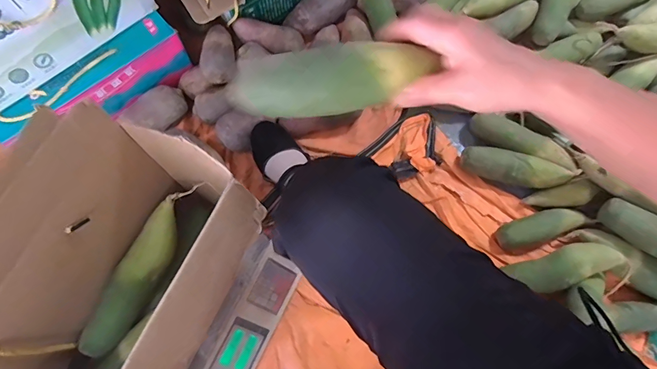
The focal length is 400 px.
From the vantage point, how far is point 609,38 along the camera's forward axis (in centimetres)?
83.6

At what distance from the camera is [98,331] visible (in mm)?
498

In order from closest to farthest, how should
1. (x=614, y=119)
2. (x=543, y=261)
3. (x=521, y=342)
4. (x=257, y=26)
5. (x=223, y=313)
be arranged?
1. (x=614, y=119)
2. (x=521, y=342)
3. (x=223, y=313)
4. (x=543, y=261)
5. (x=257, y=26)

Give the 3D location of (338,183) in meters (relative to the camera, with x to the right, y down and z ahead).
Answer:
(0.008, -0.001, 0.322)

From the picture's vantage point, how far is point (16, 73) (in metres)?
0.632

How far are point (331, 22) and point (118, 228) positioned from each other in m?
0.594

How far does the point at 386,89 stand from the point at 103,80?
58.1 centimetres

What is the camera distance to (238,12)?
755mm

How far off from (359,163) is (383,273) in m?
0.097

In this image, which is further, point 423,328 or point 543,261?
point 543,261

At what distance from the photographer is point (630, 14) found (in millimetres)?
854

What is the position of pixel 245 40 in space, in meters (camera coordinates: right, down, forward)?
(-0.162, -0.284, 0.789)

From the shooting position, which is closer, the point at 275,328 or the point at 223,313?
the point at 223,313

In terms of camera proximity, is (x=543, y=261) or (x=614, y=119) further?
(x=543, y=261)

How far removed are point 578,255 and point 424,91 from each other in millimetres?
550

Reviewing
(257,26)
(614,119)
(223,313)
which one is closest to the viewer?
(614,119)

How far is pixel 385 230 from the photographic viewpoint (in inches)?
13.23

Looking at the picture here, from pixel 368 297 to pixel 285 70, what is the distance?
0.669 feet

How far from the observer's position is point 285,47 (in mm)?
801

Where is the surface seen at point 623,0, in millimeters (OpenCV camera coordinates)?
(609, -380, 830)

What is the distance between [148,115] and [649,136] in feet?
2.407

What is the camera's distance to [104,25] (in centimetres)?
67.6

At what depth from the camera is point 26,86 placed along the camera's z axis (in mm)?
654
